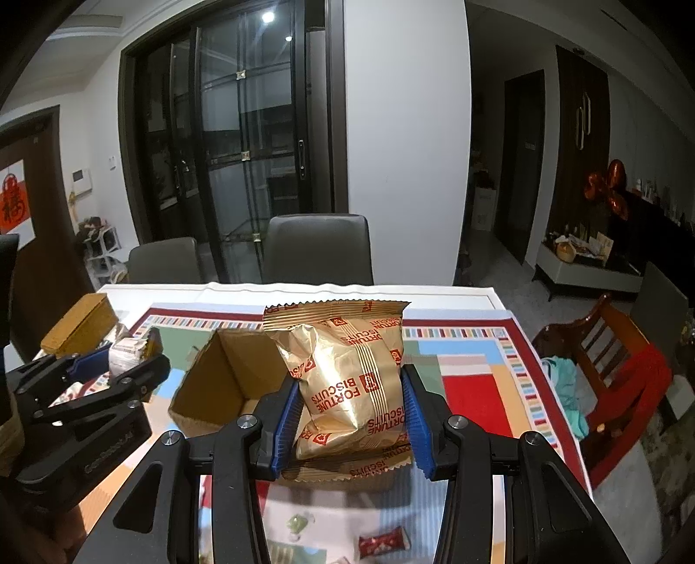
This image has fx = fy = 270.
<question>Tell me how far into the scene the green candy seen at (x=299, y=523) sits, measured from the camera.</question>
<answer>About 232 mm from the camera.</answer>
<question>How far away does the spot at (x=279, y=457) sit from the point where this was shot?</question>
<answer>64 mm.</answer>
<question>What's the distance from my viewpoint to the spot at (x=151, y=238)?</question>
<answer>Looks like 1608 mm.</answer>
